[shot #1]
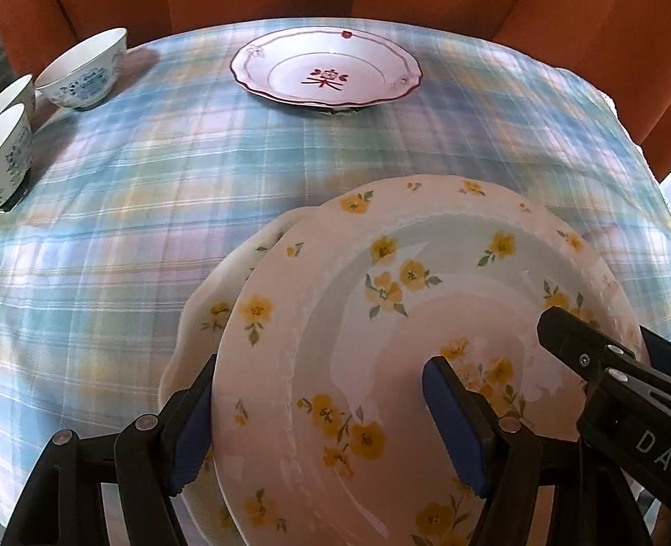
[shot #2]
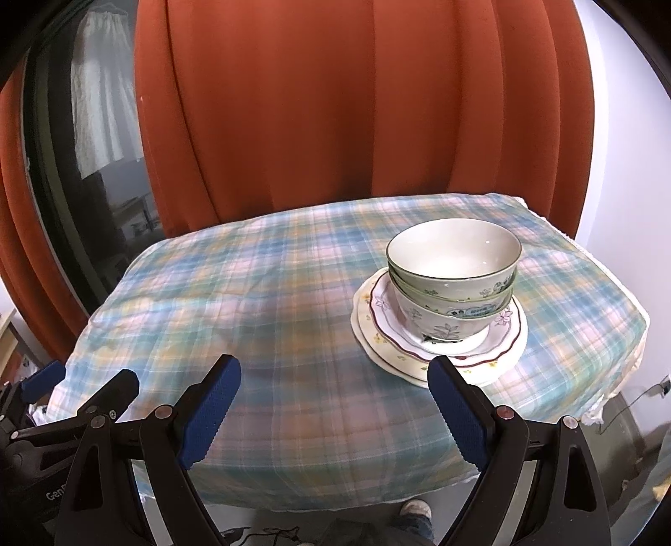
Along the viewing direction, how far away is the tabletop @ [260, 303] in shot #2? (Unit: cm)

37.4

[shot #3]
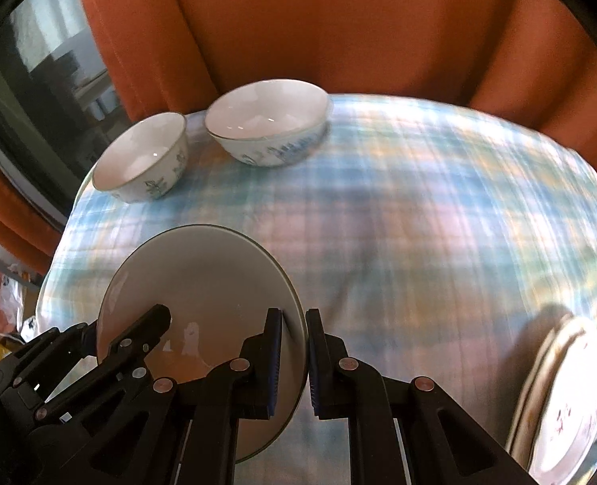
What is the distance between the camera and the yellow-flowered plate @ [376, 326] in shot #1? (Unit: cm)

12.4

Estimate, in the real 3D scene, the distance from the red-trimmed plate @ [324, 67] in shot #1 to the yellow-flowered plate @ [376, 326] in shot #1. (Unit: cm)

27.9

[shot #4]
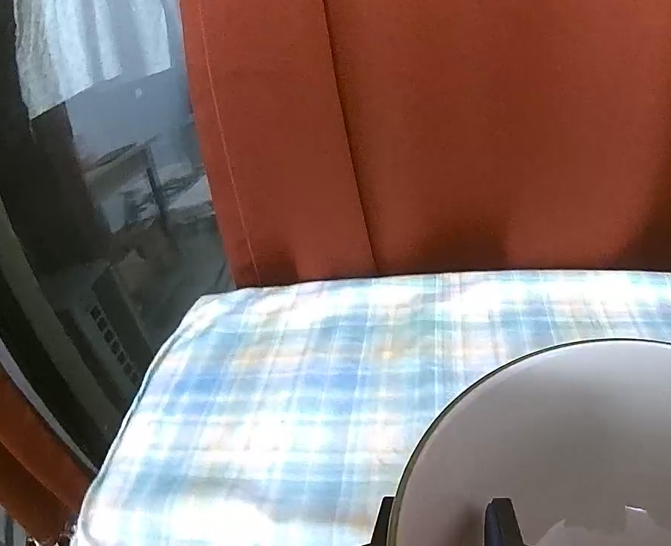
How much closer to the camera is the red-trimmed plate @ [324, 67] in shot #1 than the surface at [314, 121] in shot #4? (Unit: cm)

17.2

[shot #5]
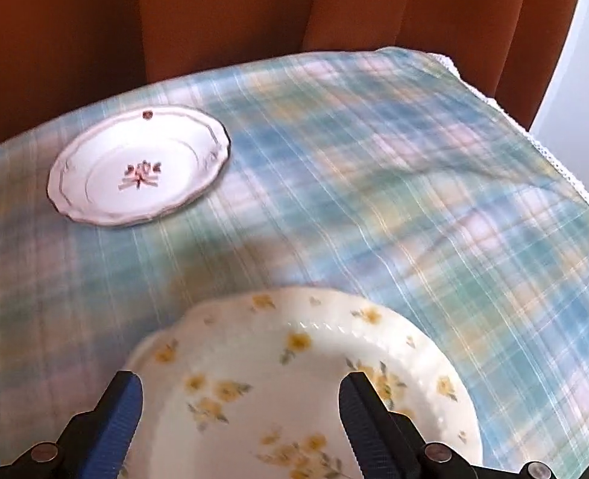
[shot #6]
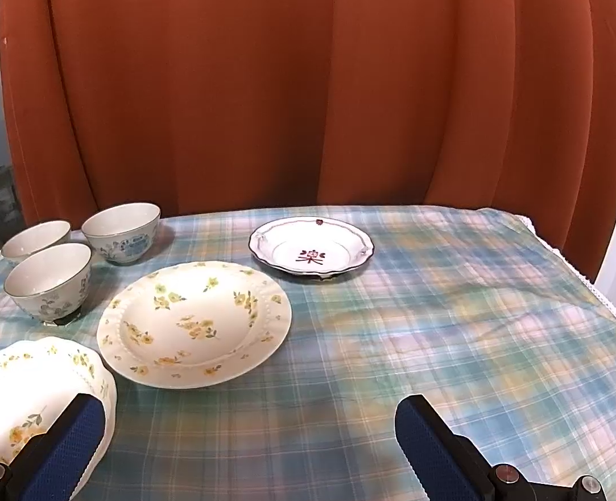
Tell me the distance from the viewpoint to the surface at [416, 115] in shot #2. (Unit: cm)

51.4

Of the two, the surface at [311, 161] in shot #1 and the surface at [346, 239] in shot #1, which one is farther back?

surface at [311, 161] in shot #1

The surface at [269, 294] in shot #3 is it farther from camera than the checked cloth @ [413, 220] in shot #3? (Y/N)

N.

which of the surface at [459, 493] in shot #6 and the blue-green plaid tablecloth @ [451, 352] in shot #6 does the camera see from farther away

blue-green plaid tablecloth @ [451, 352] in shot #6

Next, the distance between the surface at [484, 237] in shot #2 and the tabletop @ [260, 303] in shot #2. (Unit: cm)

30.9

